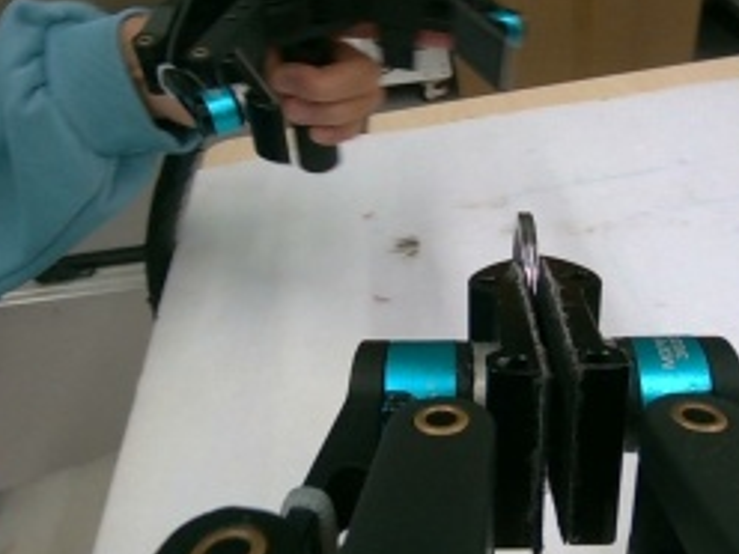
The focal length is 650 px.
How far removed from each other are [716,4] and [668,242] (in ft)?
7.41

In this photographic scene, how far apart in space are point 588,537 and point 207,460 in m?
0.29

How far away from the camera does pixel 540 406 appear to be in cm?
8.0

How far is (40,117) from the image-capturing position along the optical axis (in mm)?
360

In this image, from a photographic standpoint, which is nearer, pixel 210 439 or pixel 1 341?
pixel 210 439

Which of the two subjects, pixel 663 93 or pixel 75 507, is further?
pixel 663 93

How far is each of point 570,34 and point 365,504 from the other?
7.002 feet

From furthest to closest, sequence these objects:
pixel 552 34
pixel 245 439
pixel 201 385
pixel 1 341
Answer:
pixel 552 34 > pixel 1 341 > pixel 201 385 > pixel 245 439

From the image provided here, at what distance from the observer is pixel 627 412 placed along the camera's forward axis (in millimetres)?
79

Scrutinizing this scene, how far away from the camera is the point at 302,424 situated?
0.35 metres

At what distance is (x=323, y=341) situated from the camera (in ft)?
1.31

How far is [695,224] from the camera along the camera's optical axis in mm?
420

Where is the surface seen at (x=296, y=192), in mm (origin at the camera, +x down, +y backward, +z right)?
(-69, -545, -57)

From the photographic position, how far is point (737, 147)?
48.4 centimetres

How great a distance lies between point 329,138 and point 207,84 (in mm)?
99

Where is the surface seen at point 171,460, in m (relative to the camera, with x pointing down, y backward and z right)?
(0.096, -0.351, -0.101)

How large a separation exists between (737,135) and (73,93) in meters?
0.47

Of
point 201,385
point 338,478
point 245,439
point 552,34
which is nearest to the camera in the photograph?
point 338,478

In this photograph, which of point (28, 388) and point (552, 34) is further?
point (552, 34)

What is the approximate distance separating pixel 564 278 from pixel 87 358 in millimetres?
1615

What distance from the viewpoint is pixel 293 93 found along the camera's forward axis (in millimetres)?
313

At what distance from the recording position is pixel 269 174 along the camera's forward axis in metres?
0.58

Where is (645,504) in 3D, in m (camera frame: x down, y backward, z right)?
(0.028, -0.074, 0.034)
